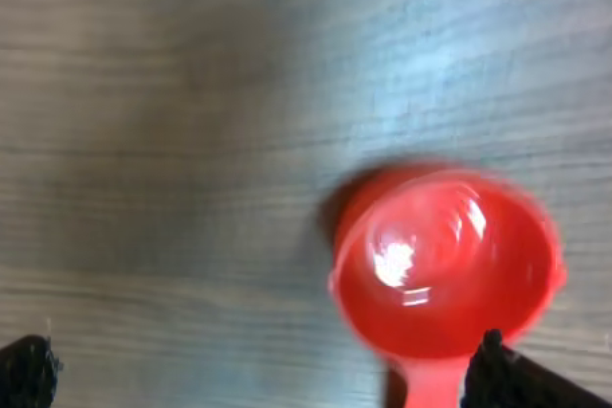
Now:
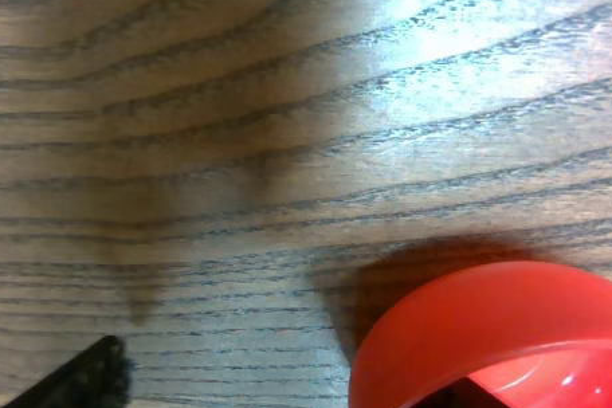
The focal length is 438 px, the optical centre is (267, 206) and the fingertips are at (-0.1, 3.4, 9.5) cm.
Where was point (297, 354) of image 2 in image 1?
[297, 238]
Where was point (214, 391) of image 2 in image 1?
[239, 270]
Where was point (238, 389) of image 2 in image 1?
[256, 268]
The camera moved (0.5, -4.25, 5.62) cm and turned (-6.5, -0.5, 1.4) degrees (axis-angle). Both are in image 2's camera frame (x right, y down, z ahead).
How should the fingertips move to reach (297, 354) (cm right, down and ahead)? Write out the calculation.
In image 1: (297, 238)
Lens distortion: small
Corrected for the turn = (297, 238) rotated by (6.5, 0.5, -1.4) degrees = (301, 187)
Disparity in y = 187 − 354 = -167 px
Pixels from centre = 187 − 206 = -19 px
Depth = (focal length × move down − pixels from centre × move ahead) ÷ disparity = (438 × (-4.25) − (-19) × 5.62) ÷ (-167) = (-1861.5 − (-106.78)) ÷ (-167) = -1754.72 ÷ (-167) = 10.5 cm
Right of the camera = (x − centre x) × depth ÷ focal length = (297 − 267) × 10.5 ÷ 438 = 0.7 cm
Down from the camera = (y − centre y) × depth ÷ focal length = (354 − 206) × 10.5 ÷ 438 = 3.5 cm
Offset = (right, down, depth) − fingertips = (0.7, 3.5, 10.5) − (-0.1, 3.4, 9.5) = (0.8, 0.1, 1.0) cm
Between the fingers? maybe
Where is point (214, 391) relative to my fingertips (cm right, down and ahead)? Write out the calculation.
In image 1: (239, 270)
Lens distortion: small
Corrected for the turn = (239, 270) rotated by (6.5, 0.5, -1.4) degrees = (244, 220)
Disparity in y = 220 − 391 = -171 px
Pixels from centre = 220 − 206 = 14 px
Depth = (focal length × move down − pixels from centre × move ahead) ÷ disparity = (438 × (-4.25) − 14 × 5.62) ÷ (-171) = (-1861.5 − 78.68) ÷ (-171) = -1940.18 ÷ (-171) = 11.3 cm
Right of the camera = (x − centre x) × depth ÷ focal length = (214 − 267) × 11.3 ÷ 438 = -1.4 cm
Down from the camera = (y − centre y) × depth ÷ focal length = (391 − 206) × 11.3 ÷ 438 = 4.8 cm
Offset = (right, down, depth) − fingertips = (-1.4, 4.8, 11.3) − (-0.1, 3.4, 9.5) = (-1.3, 1.4, 1.8) cm
Between the fingers? no
